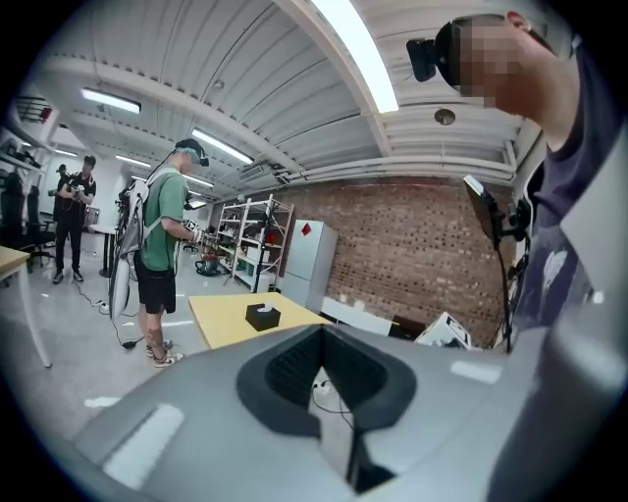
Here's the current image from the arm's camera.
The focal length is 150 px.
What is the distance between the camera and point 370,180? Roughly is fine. ~233 cm
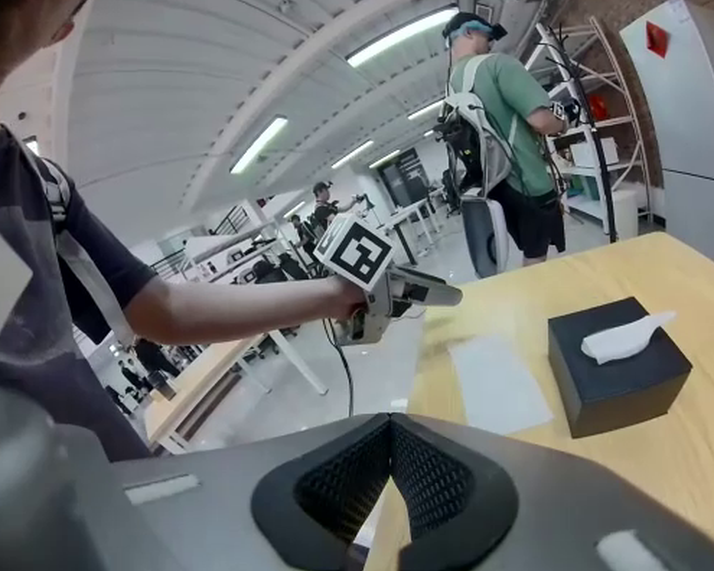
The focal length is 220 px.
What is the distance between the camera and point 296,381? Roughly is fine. ~214 cm
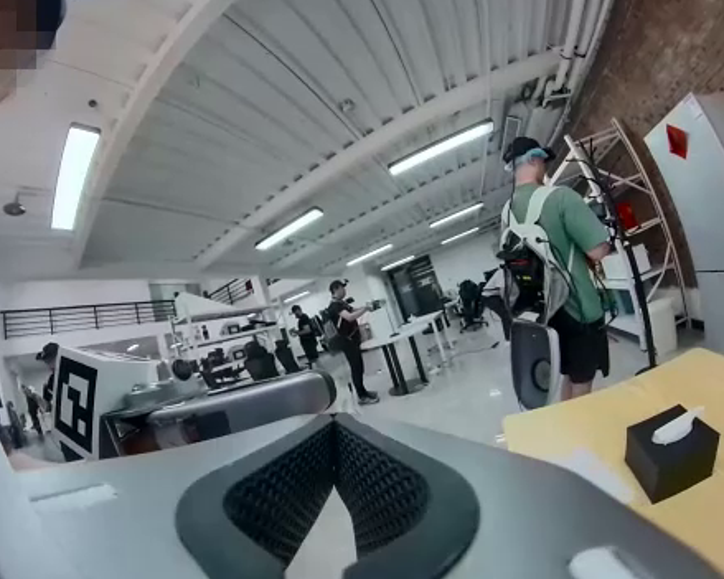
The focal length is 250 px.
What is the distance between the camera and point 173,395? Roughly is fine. ~14 cm
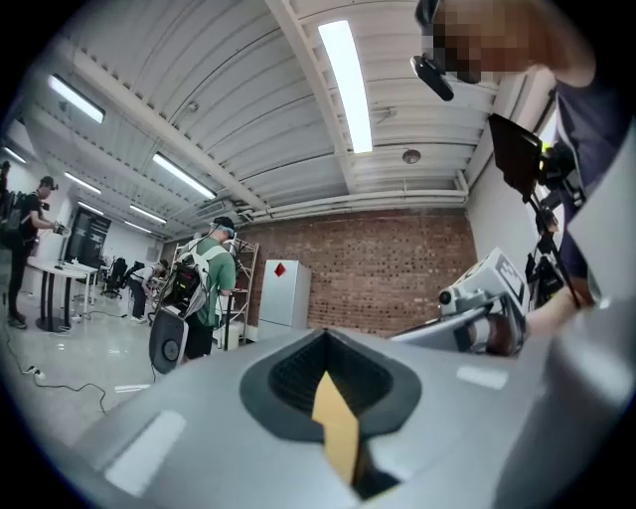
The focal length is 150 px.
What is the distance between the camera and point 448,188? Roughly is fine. ~206 cm
